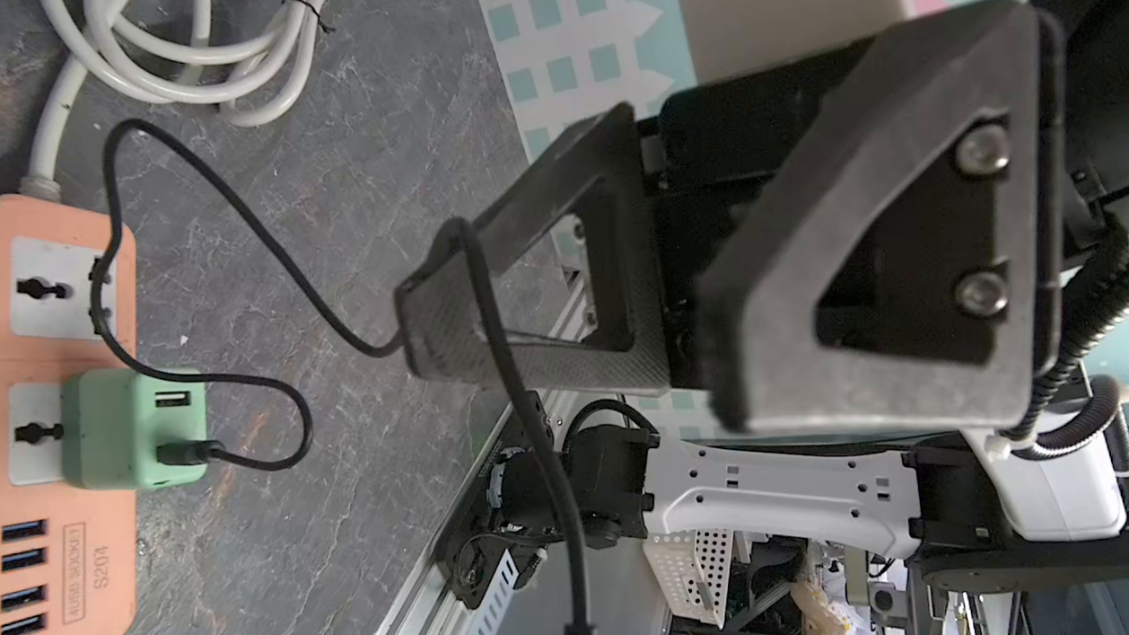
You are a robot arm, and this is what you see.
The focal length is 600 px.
How wide is the green adapter from the gripper's point of view?
(1) 5 cm
(2) 3 cm
=> 1
What's the depth of the orange power strip in this frame?
(1) 21 cm
(2) 11 cm
=> 1
